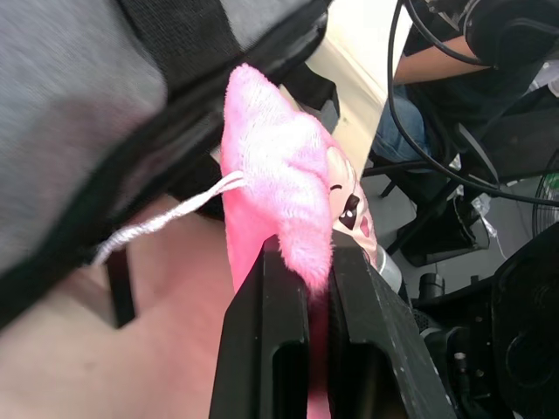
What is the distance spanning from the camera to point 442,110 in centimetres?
90.1

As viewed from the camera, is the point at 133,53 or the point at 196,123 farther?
the point at 196,123

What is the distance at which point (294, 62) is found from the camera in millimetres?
236

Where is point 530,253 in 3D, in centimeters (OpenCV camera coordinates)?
(17.9, 3.2, 24.0)

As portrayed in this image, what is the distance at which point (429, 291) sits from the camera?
1.869 feet

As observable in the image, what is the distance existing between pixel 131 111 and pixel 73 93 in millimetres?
19

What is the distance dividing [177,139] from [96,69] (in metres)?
0.047

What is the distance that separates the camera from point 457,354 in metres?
0.247

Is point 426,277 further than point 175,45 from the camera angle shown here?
Yes

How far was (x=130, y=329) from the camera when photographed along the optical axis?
0.485 feet

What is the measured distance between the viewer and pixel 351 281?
66 millimetres

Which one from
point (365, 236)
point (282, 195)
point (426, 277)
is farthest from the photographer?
point (426, 277)

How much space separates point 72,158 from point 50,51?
0.031 m

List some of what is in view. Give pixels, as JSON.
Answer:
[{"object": "white cord", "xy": [167, 219]}]

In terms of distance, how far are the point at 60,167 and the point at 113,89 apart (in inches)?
1.15

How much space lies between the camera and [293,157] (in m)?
0.087

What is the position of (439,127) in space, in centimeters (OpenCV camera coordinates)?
(42.7, -21.6, 90.4)

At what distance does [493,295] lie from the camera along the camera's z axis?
0.246 metres
